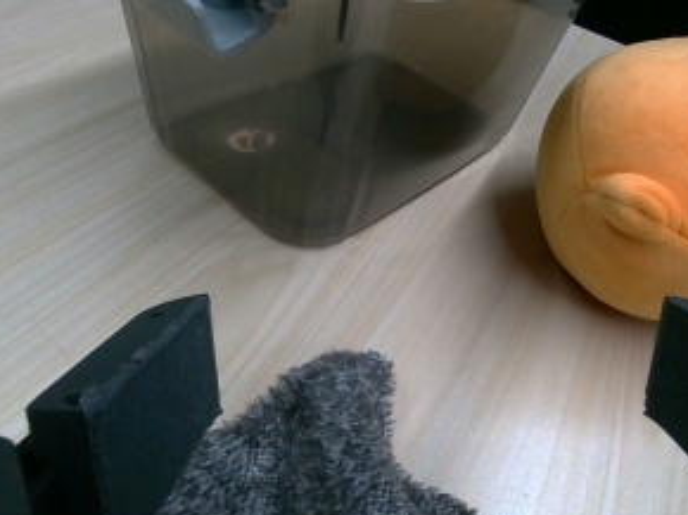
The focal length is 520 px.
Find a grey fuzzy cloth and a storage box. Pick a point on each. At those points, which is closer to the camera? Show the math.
Grey fuzzy cloth: at (335, 487), depth ≈ 12.5 cm
Storage box: at (323, 117), depth ≈ 17.8 cm
Compare the depths: 12.5 < 17.8
Answer: grey fuzzy cloth
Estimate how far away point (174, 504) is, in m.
0.134
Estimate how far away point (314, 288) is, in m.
0.220
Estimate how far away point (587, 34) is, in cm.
50.6
